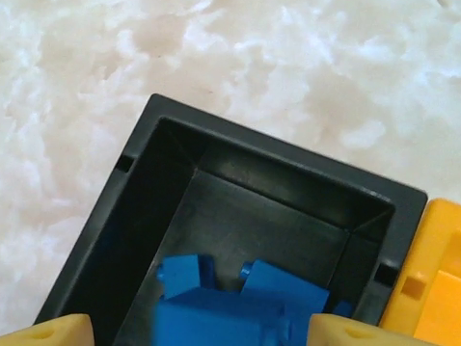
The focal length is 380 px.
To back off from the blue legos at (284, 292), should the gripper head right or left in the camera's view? Left.
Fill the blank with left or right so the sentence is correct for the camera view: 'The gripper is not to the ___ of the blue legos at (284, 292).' Right.
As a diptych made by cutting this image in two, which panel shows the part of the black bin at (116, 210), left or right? Left.
